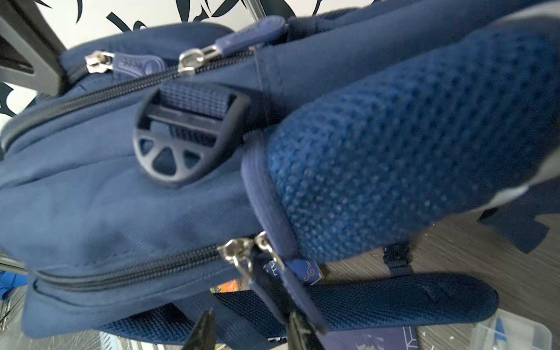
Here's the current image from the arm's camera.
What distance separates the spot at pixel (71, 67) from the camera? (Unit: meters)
It's 0.125 m away.
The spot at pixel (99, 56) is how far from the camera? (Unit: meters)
Looks like 0.123 m.
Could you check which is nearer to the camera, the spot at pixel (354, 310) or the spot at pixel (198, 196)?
The spot at pixel (198, 196) is closer.
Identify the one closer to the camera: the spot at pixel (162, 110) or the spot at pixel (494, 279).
The spot at pixel (162, 110) is closest.
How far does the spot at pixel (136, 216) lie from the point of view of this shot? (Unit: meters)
About 0.084 m from the camera.
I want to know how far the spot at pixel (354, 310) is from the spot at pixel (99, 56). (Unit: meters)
Estimated: 0.293 m.
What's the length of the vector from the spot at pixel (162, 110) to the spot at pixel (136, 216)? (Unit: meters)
Looks like 0.039 m.
